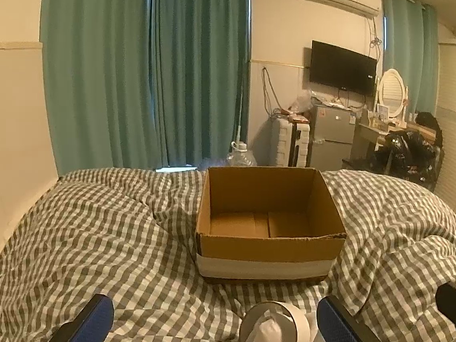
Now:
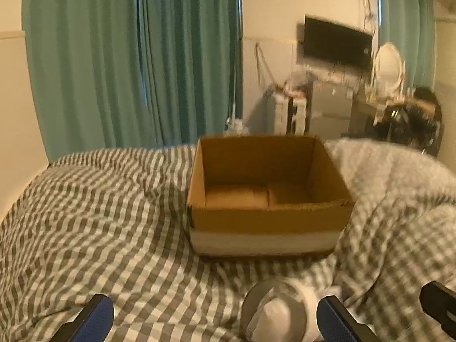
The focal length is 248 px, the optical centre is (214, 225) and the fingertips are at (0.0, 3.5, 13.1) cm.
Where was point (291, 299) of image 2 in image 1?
[284, 320]
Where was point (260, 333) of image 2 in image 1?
out of view
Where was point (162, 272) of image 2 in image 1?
[171, 292]
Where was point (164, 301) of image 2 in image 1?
[172, 318]
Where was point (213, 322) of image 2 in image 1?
[214, 338]
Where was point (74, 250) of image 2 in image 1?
[91, 267]
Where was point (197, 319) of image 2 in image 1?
[201, 334]
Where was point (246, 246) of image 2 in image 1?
[246, 271]
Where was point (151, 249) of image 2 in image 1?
[160, 271]
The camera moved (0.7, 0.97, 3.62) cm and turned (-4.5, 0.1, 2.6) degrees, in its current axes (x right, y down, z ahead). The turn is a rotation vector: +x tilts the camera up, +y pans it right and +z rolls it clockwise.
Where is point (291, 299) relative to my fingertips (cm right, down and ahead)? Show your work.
Same point in image 1: (284, 320)
Lens distortion: too large to triangulate
Depth ≈ 21.3 cm
Right of the camera ≈ 7.1 cm
Down from the camera ≈ 6.8 cm
From the fingertips = (right, down, depth) - fingertips = (7.1, 6.8, 21.3) - (0.0, 3.5, 13.1) = (7.1, 3.3, 8.2) cm
Would the fingertips close on that exact spot? no
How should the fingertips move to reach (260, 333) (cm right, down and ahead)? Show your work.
Same point in image 1: out of view, so can't triangulate
Depth ≈ 21.3 cm
Right of the camera ≈ 4.3 cm
Down from the camera ≈ 10.1 cm
From the fingertips = (right, down, depth) - fingertips = (4.3, 10.1, 21.3) - (0.0, 3.5, 13.1) = (4.3, 6.6, 8.2) cm
Would the fingertips close on that exact spot? no
